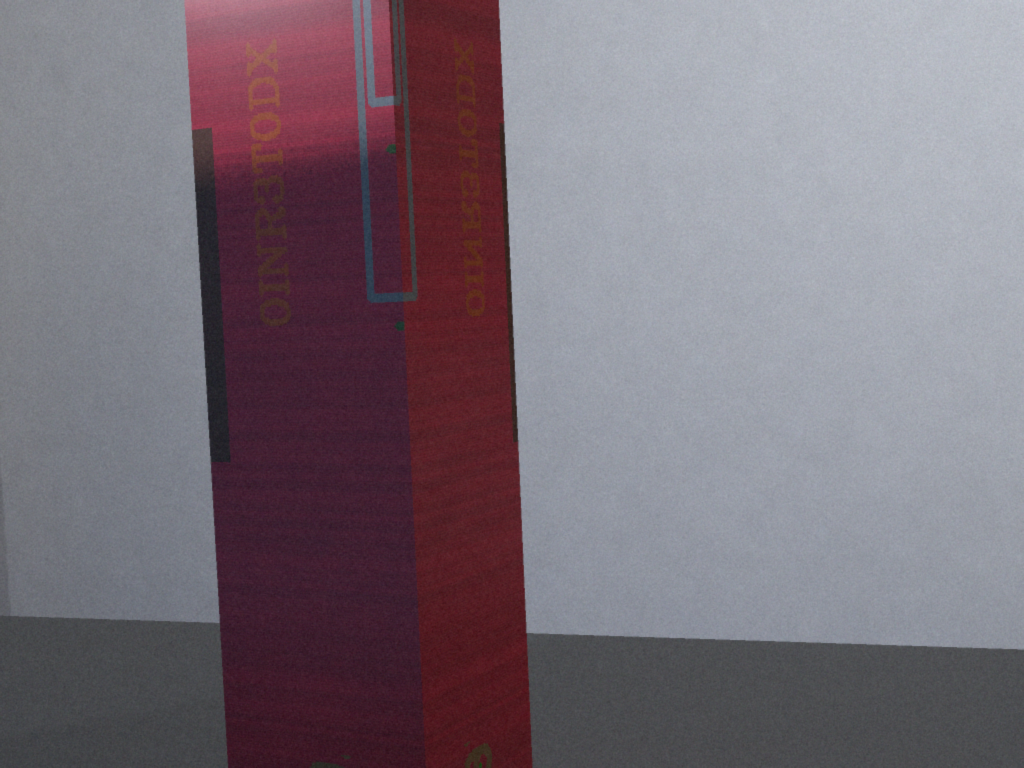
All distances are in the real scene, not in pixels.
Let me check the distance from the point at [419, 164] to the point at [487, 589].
0.08 metres
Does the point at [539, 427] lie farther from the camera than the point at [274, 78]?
yes
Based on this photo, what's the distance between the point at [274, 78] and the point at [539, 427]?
2.49 metres
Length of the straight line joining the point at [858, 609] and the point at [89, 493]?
1.61 metres
